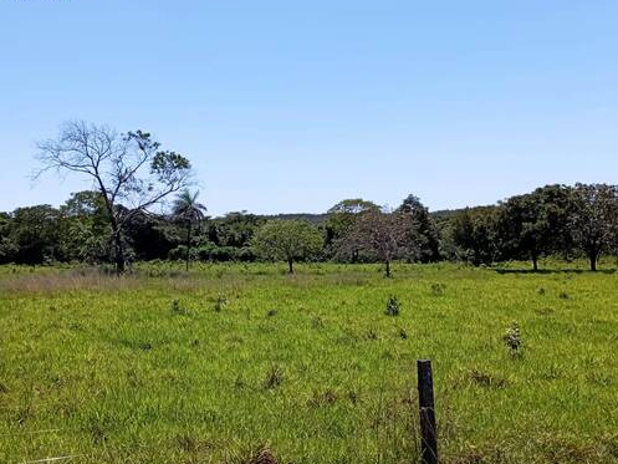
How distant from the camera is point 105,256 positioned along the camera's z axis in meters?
50.8

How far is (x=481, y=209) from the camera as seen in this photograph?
206ft

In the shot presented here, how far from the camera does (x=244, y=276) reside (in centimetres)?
3238

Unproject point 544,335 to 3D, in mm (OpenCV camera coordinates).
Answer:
(5733, 2533, 13492)

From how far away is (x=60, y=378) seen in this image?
9.00 metres

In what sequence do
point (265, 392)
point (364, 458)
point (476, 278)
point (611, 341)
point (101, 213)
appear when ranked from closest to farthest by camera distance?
point (364, 458) < point (265, 392) < point (611, 341) < point (476, 278) < point (101, 213)

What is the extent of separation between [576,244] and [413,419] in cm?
4908

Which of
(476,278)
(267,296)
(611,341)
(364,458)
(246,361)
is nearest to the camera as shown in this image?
(364,458)

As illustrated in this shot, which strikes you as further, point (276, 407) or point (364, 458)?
point (276, 407)

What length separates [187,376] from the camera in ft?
30.6

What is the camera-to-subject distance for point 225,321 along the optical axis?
14828 millimetres

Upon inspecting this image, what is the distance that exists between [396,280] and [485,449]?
25.5m

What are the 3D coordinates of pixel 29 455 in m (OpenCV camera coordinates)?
(-3.11, 2.49, 5.76)

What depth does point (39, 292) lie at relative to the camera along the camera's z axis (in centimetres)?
2021

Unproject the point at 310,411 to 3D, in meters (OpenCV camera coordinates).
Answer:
(0.01, 2.47, 7.39)

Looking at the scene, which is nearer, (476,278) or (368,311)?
(368,311)

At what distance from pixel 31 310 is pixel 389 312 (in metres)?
11.1

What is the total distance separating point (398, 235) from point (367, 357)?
35.7 m

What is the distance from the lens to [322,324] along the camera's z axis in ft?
48.5

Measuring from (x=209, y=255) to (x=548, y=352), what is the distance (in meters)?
67.0

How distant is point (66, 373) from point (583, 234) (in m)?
47.7

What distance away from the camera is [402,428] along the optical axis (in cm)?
598

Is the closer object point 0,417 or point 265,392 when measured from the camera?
point 0,417
